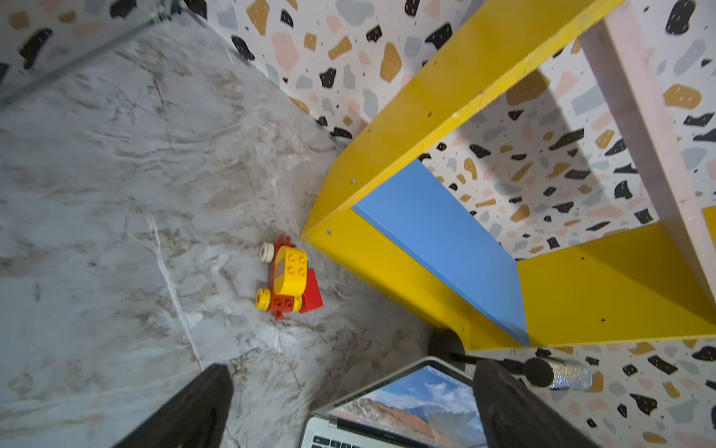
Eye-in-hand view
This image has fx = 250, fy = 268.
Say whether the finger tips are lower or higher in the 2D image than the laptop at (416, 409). In the 2D image, the finger tips appear higher than the laptop at (416, 409).
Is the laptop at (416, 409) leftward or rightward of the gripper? Going by the photo, right.
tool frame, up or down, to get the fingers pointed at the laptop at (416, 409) Move the gripper down.
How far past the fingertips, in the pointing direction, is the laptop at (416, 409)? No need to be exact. Approximately 13cm.
